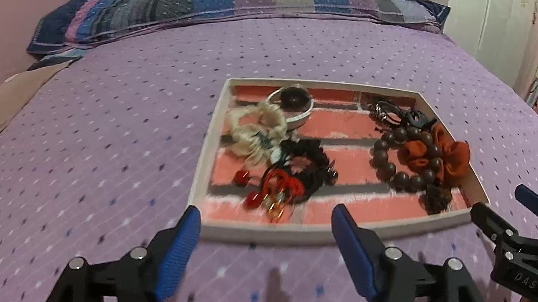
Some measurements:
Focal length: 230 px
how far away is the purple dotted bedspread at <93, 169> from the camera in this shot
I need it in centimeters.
25.5 centimeters
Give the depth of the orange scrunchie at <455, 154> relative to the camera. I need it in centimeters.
21.1 centimeters
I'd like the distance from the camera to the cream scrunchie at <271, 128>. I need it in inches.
10.8 inches
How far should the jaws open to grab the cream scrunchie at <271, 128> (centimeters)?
6.3 centimeters
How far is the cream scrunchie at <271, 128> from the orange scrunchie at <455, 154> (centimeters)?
23.4 centimeters
